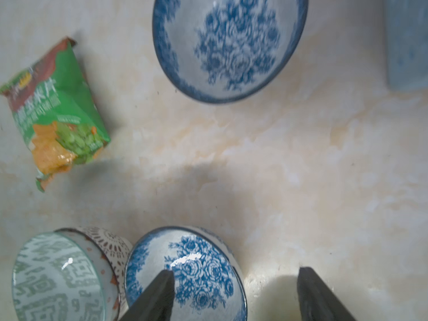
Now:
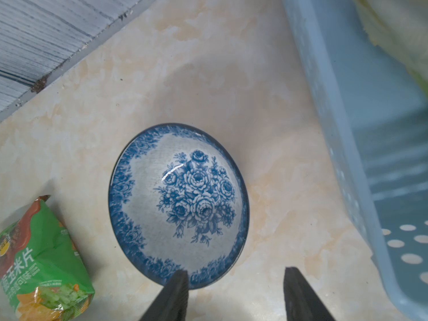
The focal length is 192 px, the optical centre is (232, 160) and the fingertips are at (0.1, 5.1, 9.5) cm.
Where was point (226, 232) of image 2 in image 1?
[260, 78]
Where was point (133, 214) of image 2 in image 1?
[172, 39]
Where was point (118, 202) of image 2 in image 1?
[162, 15]
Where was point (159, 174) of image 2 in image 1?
[203, 13]
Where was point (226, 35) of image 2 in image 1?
out of view
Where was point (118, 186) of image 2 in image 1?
out of view
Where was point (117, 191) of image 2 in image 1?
[164, 2]
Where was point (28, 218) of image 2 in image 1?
[53, 53]
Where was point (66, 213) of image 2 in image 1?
[89, 68]
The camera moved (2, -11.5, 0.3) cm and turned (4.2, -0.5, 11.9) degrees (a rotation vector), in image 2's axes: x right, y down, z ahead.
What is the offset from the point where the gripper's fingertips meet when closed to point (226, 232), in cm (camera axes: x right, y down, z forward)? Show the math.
Same point in image 1: (260, 78)
Lens distortion: small
With the camera's turn undone = (260, 78) rotated by (-4.2, 0.5, -11.9) degrees = (245, 90)
Disparity in y = 90 - 232 = -142 px
Pixels from centre = 90 - 160 = -70 px
Depth = (focal length * move down - pixels from centre * move ahead) / disparity = (192 * (-11.5) - (-70) * 0.3) / (-142) = (-2208 - (-21)) / (-142) = -2187 / (-142) = 15.4 cm
Right of the camera ≈ -0.5 cm
Down from the camera ≈ 5.4 cm
Offset = (right, down, depth) - fingertips = (-0.5, 5.4, 15.4) - (0.1, 5.1, 9.5) = (-0.6, 0.3, 5.9) cm
If I closed now, would that point be between the fingertips? no
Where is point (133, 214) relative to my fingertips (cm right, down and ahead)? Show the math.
Same point in image 1: (172, 39)
Lens distortion: small, but non-square pixels can throw off triangulation
Depth ≈ 16.5 cm
Right of the camera ≈ -8.5 cm
Down from the camera ≈ 4.3 cm
Offset = (right, down, depth) - fingertips = (-8.5, 4.3, 16.5) - (0.1, 5.1, 9.5) = (-8.6, -0.8, 7.0) cm
If I closed now, would that point be between the fingertips? no
